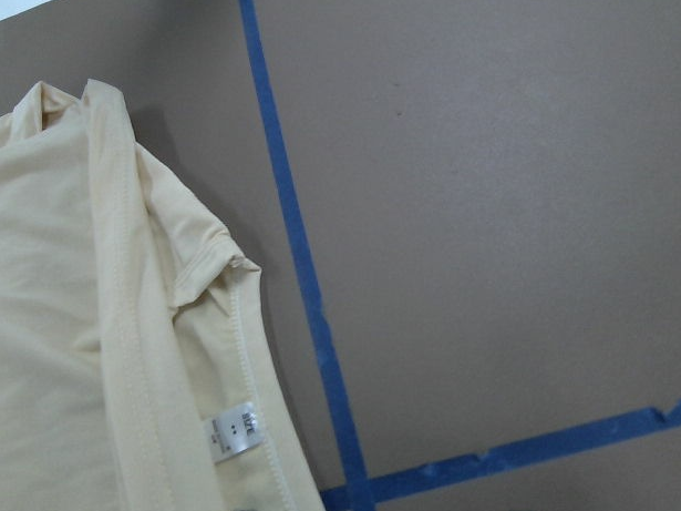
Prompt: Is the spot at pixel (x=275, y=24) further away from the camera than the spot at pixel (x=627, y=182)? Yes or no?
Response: yes

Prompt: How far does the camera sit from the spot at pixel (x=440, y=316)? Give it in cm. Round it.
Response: 24

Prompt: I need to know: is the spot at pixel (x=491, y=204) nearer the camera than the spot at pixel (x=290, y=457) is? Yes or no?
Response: no

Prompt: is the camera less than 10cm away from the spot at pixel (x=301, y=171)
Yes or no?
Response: no

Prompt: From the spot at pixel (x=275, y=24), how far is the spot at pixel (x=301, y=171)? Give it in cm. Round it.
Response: 12

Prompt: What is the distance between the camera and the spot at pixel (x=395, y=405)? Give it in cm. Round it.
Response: 23

